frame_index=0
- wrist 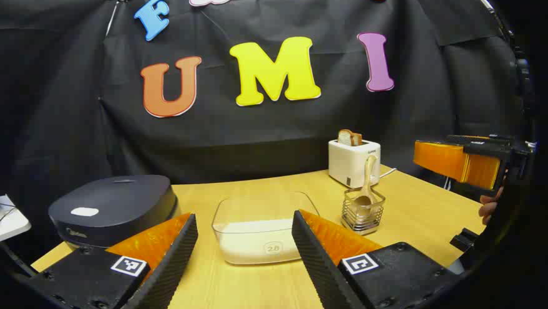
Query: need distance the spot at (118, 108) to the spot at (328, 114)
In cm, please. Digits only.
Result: 91.7
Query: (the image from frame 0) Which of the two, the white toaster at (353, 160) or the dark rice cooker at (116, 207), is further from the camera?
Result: white toaster
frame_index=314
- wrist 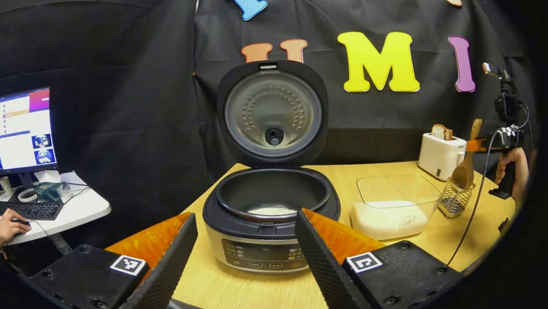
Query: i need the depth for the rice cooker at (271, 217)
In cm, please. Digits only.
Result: 24.1
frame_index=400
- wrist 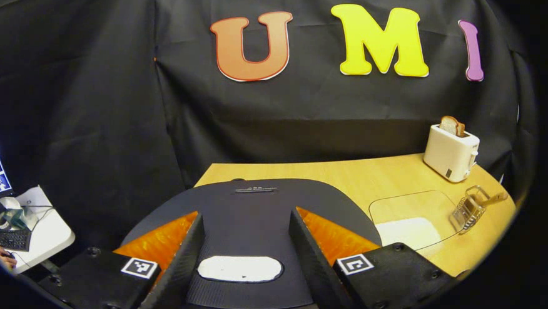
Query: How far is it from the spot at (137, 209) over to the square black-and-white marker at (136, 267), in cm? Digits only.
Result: 83.3
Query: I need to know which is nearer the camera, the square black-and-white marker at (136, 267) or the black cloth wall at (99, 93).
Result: square black-and-white marker
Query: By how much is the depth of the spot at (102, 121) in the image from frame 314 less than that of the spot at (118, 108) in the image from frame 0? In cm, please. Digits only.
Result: 12.1
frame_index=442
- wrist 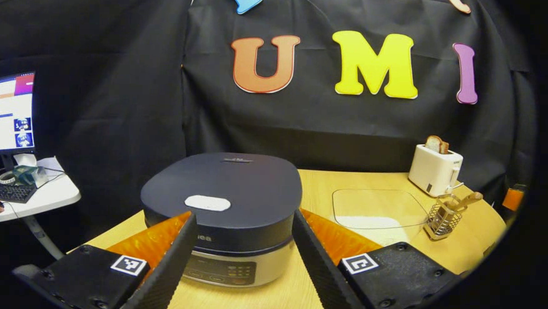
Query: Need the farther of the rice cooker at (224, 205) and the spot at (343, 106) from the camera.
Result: spot at (343, 106)
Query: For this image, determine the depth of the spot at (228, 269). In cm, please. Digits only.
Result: 18.3
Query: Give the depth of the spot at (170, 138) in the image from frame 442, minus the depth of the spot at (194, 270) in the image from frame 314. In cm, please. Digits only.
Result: 57.1
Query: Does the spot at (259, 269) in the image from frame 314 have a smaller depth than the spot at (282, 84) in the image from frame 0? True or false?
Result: true
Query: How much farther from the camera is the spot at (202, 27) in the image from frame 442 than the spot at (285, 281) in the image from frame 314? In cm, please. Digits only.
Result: 46.3
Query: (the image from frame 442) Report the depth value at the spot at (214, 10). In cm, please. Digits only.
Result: 70.3
